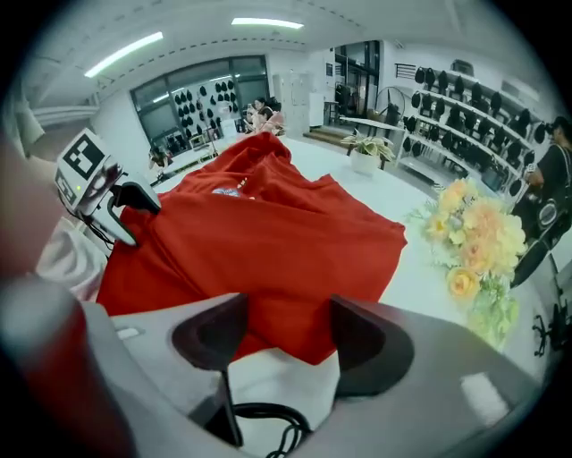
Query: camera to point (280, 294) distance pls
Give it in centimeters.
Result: 10.3
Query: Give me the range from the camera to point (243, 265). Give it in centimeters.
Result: 11.5
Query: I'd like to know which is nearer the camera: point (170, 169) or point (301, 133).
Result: point (170, 169)
